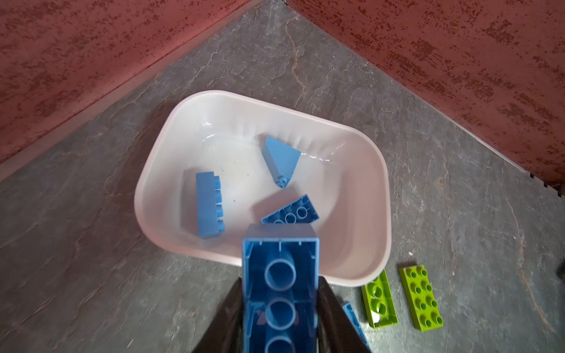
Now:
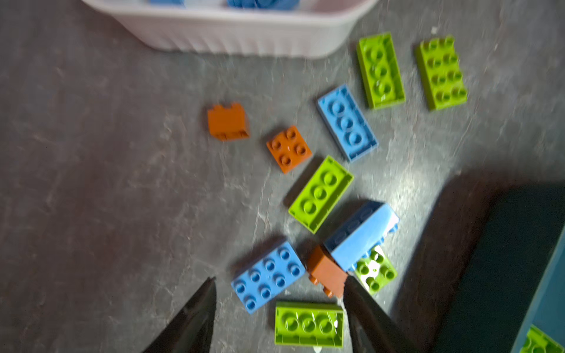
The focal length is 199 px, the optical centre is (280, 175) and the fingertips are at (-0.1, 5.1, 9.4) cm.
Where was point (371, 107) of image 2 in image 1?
[370, 322]
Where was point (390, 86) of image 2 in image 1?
[384, 306]
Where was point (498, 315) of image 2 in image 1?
out of view
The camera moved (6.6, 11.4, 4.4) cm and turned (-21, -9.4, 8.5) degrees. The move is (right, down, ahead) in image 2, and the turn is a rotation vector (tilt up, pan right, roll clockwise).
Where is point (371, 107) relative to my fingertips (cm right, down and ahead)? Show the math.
Same point in image 1: (370, 322)
Lens distortion: small, but non-square pixels can throw off triangulation
Depth by eye: about 19.6 cm
Right of the camera: about 9.0 cm
Down from the camera: about -6.2 cm
Offset = (right, down, depth) - fingertips = (9.0, -6.2, 19.6) - (-0.1, 5.1, 9.4) = (9.1, -11.3, 10.2) cm
If I closed now, would that point be between the fingertips? no
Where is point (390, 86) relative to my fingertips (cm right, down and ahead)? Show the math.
Same point in image 1: (384, 306)
Lens distortion: small, but non-square pixels can throw off triangulation
Depth by eye: about 19.3 cm
Right of the camera: about 10.7 cm
Down from the camera: about -8.1 cm
Offset = (right, down, depth) - fingertips = (10.7, -8.1, 19.3) - (-0.1, 5.1, 9.4) = (10.8, -13.2, 9.9) cm
If I closed now, would that point be between the fingertips? no
